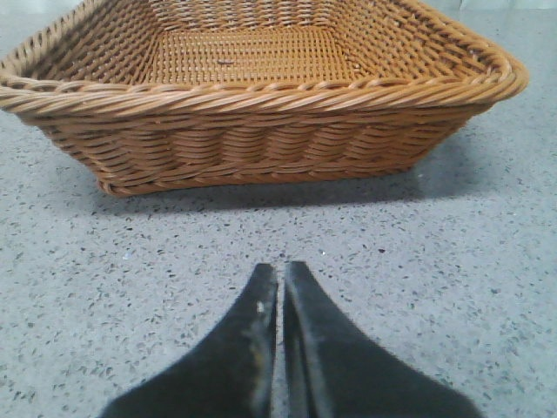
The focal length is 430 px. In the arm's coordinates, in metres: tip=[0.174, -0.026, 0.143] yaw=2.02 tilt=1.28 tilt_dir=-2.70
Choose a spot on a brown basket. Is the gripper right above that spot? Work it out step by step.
Brown basket: at (261, 104)
Where the gripper would land: (272, 387)
Error right in the picture ≈ -0.008 m
Error up in the picture ≈ 0.086 m
Picture right, in the arm's axes = (cos(yaw), sin(yaw)) = (cos(2.02), sin(2.02)) = (-0.434, 0.901)
Picture up, in the arm's axes = (-sin(yaw), cos(yaw)) = (-0.901, -0.434)
Move = error right * picture right + error up * picture up = -0.008 * (-0.434, 0.901) + 0.086 * (-0.901, -0.434) = (-0.074, -0.045) m
Target = tip + move = (0.174, -0.026) + (-0.074, -0.045) = (0.100, -0.071) m
Distance to move = sqrt((-0.074)^2 + (-0.045)^2) = 0.087 m
Lined up (within 0.02 m)? 0.087 >= 0.02, so no
